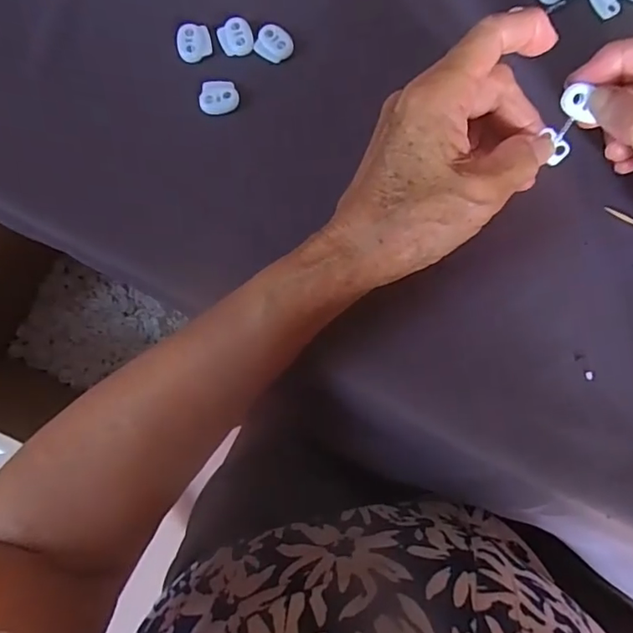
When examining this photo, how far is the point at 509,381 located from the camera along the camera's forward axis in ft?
0.926

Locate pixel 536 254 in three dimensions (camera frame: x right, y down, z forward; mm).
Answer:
(120, -34, 287)

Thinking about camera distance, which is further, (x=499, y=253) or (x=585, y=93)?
(x=499, y=253)

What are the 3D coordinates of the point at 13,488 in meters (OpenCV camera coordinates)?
(-0.143, 0.081, 0.248)

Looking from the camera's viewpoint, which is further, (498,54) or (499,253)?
(499,253)

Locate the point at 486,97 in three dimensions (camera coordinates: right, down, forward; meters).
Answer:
(0.080, -0.103, 0.248)

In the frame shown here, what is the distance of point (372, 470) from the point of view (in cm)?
34.0

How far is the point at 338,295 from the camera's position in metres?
0.237

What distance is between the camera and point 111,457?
24.4cm

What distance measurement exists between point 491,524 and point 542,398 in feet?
0.449

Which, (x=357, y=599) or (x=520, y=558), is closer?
(x=357, y=599)

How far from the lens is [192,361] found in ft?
0.800

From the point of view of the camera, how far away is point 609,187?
0.951 ft

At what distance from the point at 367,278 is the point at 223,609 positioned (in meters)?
0.217

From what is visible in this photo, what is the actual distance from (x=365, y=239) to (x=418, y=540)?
18.9 centimetres

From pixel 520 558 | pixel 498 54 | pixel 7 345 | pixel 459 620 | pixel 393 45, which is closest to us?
pixel 498 54

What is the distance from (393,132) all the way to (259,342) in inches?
4.28

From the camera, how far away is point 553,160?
0.861ft

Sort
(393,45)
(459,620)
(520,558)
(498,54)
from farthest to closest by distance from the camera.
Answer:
(520,558) > (393,45) > (459,620) > (498,54)

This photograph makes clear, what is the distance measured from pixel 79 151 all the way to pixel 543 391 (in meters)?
0.308

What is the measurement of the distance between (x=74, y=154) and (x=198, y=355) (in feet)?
0.570

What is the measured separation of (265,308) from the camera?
9.27 inches

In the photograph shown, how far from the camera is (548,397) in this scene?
28.0 cm
